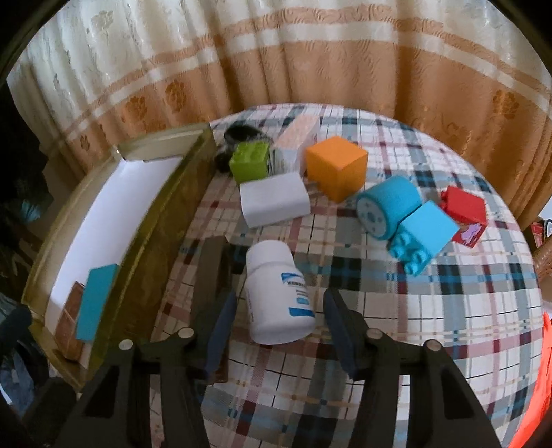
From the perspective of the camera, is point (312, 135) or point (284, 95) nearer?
point (312, 135)

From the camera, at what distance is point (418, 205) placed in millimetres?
125

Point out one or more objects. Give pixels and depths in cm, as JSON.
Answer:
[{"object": "pale box", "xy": [298, 138], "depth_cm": 17.3}, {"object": "dark flat bar", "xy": [210, 272], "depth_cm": 12.8}, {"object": "white pill bottle", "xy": [279, 296], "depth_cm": 10.0}, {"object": "white block", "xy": [274, 203], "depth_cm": 15.8}]

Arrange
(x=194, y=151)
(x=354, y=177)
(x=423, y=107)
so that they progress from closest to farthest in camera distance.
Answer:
(x=354, y=177) < (x=194, y=151) < (x=423, y=107)

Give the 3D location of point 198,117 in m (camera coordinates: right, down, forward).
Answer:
(-0.202, -0.303, 0.448)

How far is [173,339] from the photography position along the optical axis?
0.228 feet

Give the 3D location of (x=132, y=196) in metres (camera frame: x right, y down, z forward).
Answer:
(-0.186, -0.052, 0.221)

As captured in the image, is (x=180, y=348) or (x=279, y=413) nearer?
(x=180, y=348)

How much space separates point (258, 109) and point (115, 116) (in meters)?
0.531

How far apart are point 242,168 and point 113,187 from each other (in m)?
0.223

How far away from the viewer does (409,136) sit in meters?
0.209

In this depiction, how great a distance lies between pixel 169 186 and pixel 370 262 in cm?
16.5

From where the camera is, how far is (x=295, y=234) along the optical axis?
0.537 feet

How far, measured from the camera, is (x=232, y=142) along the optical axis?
211 millimetres

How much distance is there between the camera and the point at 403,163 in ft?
0.616

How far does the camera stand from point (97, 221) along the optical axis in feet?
0.666

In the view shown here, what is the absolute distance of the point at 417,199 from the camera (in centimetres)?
12.5

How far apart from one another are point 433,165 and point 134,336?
12.39 inches
